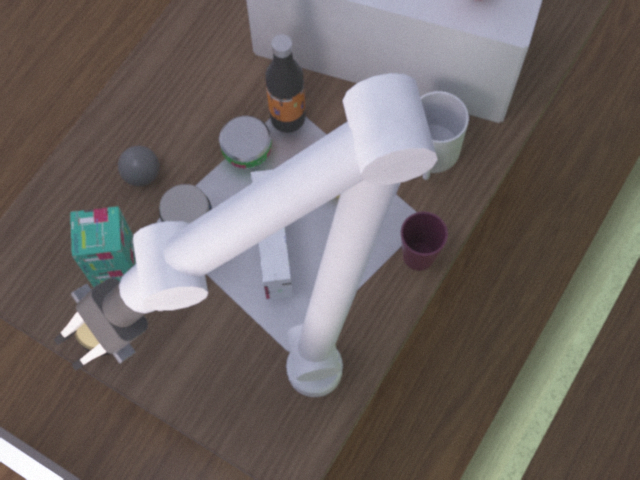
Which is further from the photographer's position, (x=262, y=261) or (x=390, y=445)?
(x=390, y=445)

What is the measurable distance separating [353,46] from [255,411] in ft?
1.973

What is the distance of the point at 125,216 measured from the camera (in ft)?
5.392

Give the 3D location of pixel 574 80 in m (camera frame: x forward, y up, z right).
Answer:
(2.414, 0.383, 0.611)

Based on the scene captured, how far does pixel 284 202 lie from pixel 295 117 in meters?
0.790

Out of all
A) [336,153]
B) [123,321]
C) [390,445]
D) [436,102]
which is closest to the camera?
[336,153]

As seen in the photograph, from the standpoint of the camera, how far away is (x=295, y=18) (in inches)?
63.20

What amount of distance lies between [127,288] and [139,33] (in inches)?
61.86

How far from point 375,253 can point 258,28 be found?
0.422 metres

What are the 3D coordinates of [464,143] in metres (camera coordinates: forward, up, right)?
(1.686, 0.162, 0.242)

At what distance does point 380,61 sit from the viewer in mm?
1642

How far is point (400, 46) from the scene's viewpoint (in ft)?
5.191

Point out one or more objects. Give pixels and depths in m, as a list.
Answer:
- bottle (285, 87): 1.560 m
- ball (138, 166): 1.606 m

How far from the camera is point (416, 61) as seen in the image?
5.272 ft

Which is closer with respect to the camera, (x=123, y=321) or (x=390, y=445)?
(x=123, y=321)

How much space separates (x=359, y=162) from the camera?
0.822 m

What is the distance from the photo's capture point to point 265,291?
1.546m

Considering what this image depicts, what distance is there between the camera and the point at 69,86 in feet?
7.943
